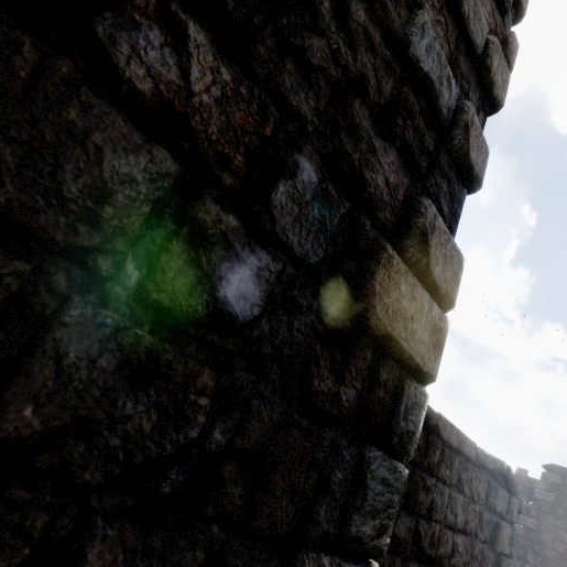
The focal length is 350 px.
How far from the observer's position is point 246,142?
1.11 m

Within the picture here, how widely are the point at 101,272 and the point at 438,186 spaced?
69.4 inches

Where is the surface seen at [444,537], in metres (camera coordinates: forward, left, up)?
(3.98, -1.89, -2.98)

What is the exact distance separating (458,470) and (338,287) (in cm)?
426

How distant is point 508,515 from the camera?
17.1ft

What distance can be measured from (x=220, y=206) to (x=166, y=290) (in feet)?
0.96

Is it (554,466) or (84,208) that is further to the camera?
(554,466)

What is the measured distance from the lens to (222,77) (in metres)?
1.07

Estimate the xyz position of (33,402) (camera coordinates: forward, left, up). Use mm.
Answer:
(728, 508, -243)

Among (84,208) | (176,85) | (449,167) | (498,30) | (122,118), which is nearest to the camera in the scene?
(84,208)

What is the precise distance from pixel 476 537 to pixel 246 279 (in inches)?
218

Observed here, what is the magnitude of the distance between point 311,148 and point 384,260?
53 cm

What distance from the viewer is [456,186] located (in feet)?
6.83

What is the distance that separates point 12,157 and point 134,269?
316mm

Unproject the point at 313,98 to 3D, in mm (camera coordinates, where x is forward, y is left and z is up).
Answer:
(1320, -112, 681)

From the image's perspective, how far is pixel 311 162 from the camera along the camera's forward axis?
129cm

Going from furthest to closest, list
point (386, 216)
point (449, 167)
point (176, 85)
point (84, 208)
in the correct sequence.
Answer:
1. point (449, 167)
2. point (386, 216)
3. point (176, 85)
4. point (84, 208)

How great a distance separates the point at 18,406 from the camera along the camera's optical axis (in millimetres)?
712

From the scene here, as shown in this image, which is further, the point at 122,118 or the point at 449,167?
the point at 449,167

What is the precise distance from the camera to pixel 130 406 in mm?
845

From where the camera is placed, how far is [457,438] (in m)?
4.24

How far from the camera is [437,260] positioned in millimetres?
1749
